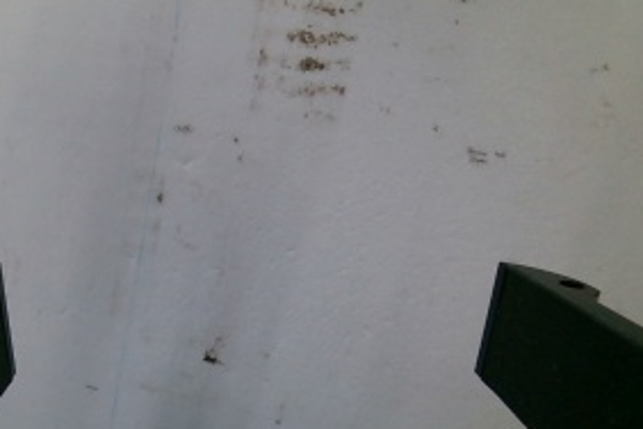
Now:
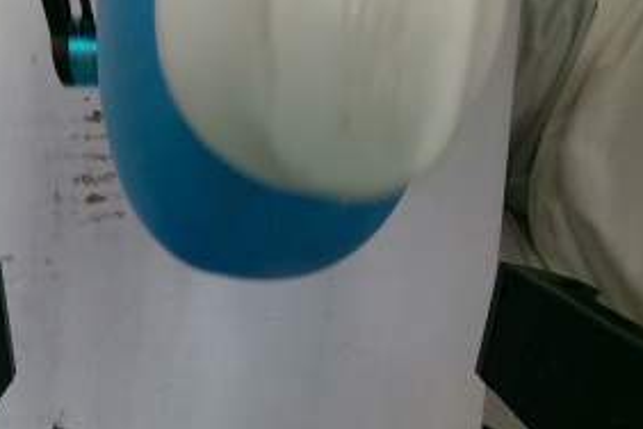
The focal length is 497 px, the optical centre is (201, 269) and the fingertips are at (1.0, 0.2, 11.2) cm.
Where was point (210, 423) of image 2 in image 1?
[409, 385]
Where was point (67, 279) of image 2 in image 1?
[257, 166]
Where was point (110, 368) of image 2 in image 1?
[291, 291]
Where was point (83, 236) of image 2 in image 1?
[288, 111]
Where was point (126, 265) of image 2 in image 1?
[337, 159]
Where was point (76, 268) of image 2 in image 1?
[272, 152]
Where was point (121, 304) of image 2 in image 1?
[322, 209]
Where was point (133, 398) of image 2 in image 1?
[313, 335]
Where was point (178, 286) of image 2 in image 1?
[402, 196]
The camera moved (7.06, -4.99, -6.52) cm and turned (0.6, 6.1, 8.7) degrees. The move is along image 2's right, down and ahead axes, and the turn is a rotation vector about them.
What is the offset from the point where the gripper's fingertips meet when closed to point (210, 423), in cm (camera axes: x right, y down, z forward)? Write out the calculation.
In image 1: (409, 385)
Lens distortion: small
Without the rotation = (409, 385) rotated by (-0.6, -6.1, -8.7) degrees = (365, 358)
Parallax in x = 365 - 210 = 155 px
Pixels from centre = 365 - 201 = 164 px
Depth = (focal length * move right - pixels from centre * move ahead) / parallax = (497 * 7.06 - 164 * (-6.52)) / 155 = (3508.82 - (-1069.28)) / 155 = 4578.1 / 155 = 29.5 cm
Right of the camera = (x - centre x) * depth / focal length = (210 - 201) * 29.5 / 497 = 0.5 cm
Down from the camera = (y - centre y) * depth / focal length = (423 - 269) * 29.5 / 497 = 9.1 cm
From the fingertips = (right, down, depth) - fingertips = (0.5, 9.1, 29.5) - (1.0, 0.2, 11.2) = (-0.5, 8.9, 18.3) cm
Between the fingers? no
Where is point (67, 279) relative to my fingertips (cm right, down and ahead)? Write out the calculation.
In image 1: (257, 166)
Lens distortion: small
Without the rotation = (257, 166) rotated by (-0.6, -6.1, -8.7) degrees = (188, 169)
Parallax in x = 188 - 67 = 121 px
Pixels from centre = 188 - 201 = -13 px
Depth = (focal length * move right - pixels from centre * move ahead) / parallax = (497 * 7.06 - (-13) * (-6.52)) / 121 = (3508.82 - 84.76) / 121 = 3424.06 / 121 = 28.3 cm
Right of the camera = (x - centre x) * depth / focal length = (67 - 201) * 28.3 / 497 = -7.6 cm
Down from the camera = (y - centre y) * depth / focal length = (279 - 269) * 28.3 / 497 = 0.6 cm
From the fingertips = (right, down, depth) - fingertips = (-7.6, 0.6, 28.3) - (1.0, 0.2, 11.2) = (-8.6, 0.4, 17.1) cm
Between the fingers? no
